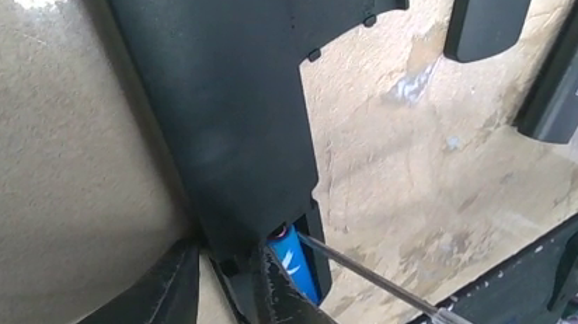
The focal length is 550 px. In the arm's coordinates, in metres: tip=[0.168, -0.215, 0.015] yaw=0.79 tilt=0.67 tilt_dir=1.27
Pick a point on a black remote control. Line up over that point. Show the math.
Black remote control: at (216, 32)
Going straight down, the gripper lands at: (222, 253)
Gap right in the picture: about -0.005 m
Gap up in the picture: about 0.063 m
Picture right, in the arm's axes = (cos(yaw), sin(yaw)) = (cos(0.79), sin(0.79)) = (0.704, 0.710)
Picture up, in the arm's axes = (-sin(yaw), cos(yaw)) = (-0.710, 0.704)
Move = gap right * picture right + gap up * picture up = -0.005 * (0.704, 0.710) + 0.063 * (-0.710, 0.704) = (-0.048, 0.041) m
Target = tip + move = (0.168, -0.215) + (-0.048, 0.041) = (0.120, -0.174) m
Distance to move = sqrt((-0.048)^2 + 0.041^2) = 0.063 m
Lined up before moving (within 0.02 m)? 0.063 >= 0.02, so no
